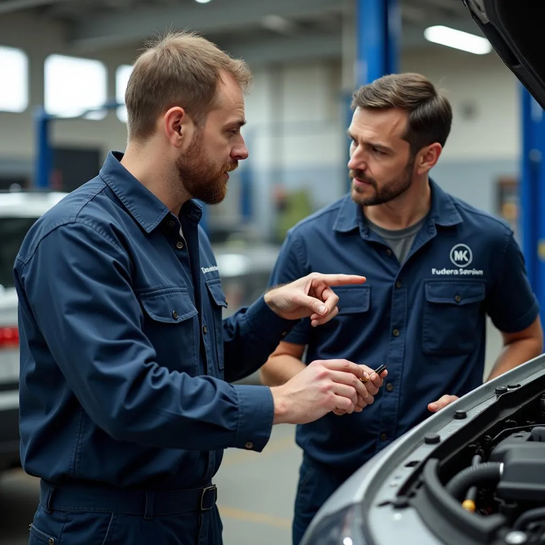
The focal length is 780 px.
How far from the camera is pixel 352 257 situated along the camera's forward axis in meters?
2.44

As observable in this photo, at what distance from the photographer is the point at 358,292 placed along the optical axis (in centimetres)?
239

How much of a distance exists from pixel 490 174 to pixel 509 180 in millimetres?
486

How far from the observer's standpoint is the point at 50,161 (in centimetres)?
770

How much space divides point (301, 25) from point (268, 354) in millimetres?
14761

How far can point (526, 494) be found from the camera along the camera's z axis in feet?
4.57

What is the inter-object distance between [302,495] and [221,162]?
3.66 feet

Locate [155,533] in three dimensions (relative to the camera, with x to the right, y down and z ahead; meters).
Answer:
(-0.26, 0.58, 1.74)

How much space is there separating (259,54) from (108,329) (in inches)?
636

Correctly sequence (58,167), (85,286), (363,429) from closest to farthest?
(85,286), (363,429), (58,167)

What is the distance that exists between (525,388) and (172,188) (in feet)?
3.36

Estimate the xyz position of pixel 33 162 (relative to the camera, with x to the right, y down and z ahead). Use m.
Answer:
(-4.59, -2.12, 14.90)

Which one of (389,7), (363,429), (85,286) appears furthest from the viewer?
(389,7)

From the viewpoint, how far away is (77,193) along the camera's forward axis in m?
1.75

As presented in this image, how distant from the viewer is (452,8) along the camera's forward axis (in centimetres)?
1413

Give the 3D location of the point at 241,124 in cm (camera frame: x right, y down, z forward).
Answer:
(-7, -36, 190)

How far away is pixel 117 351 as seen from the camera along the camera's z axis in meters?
1.55

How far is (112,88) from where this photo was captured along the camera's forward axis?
656 inches

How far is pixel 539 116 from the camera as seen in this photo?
16.4ft

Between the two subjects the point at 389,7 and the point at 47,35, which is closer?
the point at 389,7

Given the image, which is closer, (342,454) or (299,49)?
(342,454)

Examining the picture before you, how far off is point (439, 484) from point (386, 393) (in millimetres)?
934

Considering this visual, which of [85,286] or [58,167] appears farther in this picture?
[58,167]
